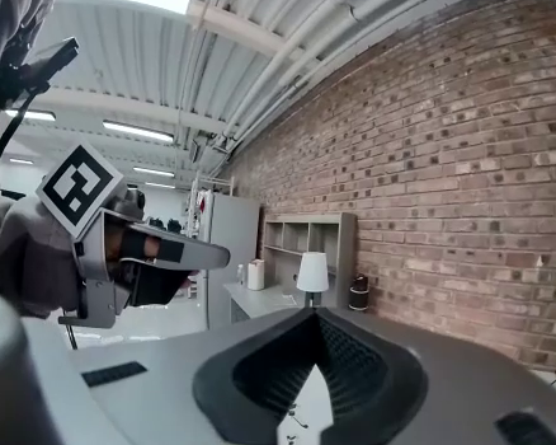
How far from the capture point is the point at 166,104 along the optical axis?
101.07 inches

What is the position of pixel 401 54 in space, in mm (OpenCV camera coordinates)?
(683, -1007, 754)

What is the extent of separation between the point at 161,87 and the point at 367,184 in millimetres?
2887

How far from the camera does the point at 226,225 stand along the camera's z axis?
188.2 cm

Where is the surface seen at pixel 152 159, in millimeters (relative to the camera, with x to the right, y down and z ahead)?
(-3307, -1591, 4607)

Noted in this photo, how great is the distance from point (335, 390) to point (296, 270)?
139.4 centimetres

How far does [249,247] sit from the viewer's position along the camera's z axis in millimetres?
1997

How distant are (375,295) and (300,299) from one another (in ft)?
1.723

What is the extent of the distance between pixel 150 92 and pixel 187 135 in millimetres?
1280

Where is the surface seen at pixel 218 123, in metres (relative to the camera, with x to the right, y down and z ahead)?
(-1.010, -1.598, 2.963)

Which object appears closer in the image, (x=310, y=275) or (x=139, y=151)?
(x=310, y=275)

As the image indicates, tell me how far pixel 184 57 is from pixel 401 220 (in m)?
2.563

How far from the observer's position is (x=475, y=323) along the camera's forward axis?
1.439 ft

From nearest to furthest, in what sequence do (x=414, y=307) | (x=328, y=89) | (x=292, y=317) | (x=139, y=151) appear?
(x=292, y=317)
(x=414, y=307)
(x=328, y=89)
(x=139, y=151)

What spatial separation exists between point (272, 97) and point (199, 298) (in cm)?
213.3

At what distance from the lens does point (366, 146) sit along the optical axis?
0.987 m

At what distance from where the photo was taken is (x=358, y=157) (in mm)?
1032

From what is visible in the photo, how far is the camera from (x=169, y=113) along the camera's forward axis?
2.628 metres

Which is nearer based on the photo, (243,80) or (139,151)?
(243,80)

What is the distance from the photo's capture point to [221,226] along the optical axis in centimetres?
185.3

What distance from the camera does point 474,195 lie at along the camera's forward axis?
0.494 metres

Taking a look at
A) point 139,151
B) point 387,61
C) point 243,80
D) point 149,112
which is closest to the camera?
point 387,61

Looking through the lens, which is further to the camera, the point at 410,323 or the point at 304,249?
the point at 304,249
